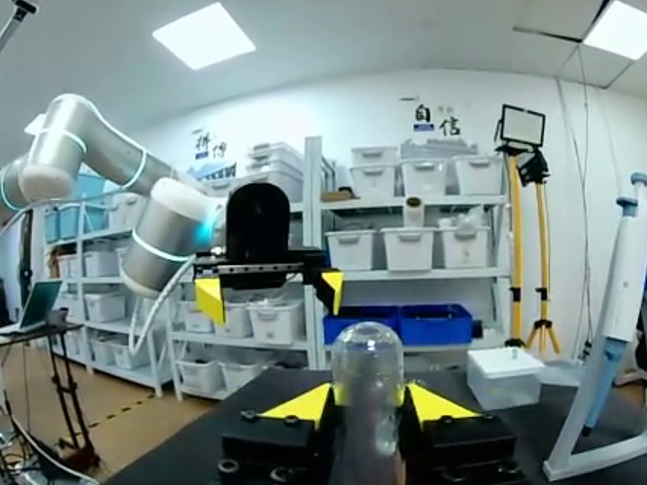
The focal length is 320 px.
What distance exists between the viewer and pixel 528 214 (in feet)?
6.483

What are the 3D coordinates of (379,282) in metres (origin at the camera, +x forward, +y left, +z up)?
(2.302, -0.408, -0.292)

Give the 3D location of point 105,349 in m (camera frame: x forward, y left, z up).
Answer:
(2.463, 2.180, -0.949)

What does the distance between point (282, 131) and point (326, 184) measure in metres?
0.728

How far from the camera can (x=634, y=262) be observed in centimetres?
15.8

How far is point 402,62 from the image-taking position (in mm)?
2285

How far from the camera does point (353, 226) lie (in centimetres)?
226.1

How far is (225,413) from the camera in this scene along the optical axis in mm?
454

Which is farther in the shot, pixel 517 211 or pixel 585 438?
pixel 517 211

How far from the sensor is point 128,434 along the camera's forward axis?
1.460 meters

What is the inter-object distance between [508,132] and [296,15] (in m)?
1.560

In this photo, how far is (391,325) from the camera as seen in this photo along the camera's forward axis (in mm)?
1648

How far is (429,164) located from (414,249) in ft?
1.747

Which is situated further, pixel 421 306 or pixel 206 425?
pixel 421 306

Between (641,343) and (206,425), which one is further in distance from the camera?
(641,343)

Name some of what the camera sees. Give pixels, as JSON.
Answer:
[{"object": "test tube", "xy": [368, 419]}]

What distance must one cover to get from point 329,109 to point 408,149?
752mm

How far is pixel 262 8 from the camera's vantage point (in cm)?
167.8
